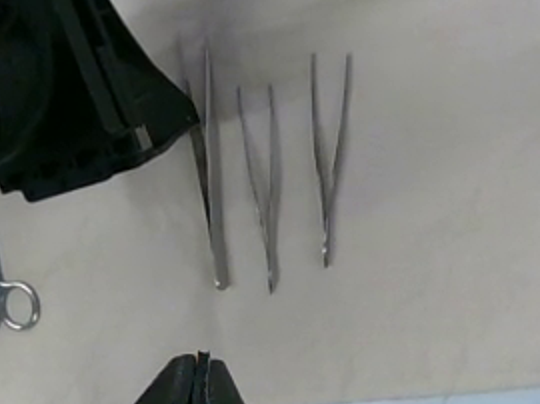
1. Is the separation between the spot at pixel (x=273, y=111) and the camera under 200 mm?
nope
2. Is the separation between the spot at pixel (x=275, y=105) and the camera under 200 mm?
nope
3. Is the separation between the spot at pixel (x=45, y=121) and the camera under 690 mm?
yep
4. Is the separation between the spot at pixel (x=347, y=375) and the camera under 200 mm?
nope
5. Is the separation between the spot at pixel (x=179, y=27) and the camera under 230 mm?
nope
